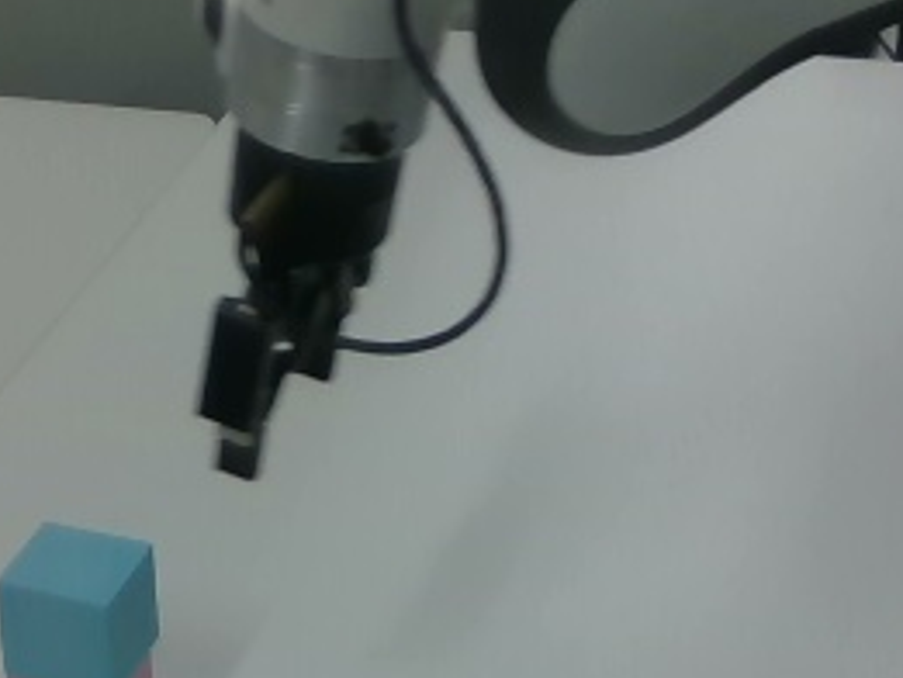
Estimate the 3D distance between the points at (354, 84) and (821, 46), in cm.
18.1
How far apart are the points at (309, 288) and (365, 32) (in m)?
0.139
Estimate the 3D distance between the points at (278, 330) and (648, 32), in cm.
25.1
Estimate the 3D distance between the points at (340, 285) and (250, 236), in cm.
7.2
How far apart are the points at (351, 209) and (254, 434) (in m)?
0.119
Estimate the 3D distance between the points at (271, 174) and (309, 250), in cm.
3.8
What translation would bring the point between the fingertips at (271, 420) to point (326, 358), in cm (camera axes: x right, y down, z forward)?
2.8, -3.2, 1.8
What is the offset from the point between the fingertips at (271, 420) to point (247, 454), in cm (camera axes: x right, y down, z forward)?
-1.3, 2.0, -4.5
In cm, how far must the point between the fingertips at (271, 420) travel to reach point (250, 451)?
5.2
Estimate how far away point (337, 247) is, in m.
0.905
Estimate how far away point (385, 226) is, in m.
0.918
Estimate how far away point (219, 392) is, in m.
0.941
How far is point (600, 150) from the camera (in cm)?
78.6
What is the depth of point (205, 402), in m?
0.931
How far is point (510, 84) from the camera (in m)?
0.768
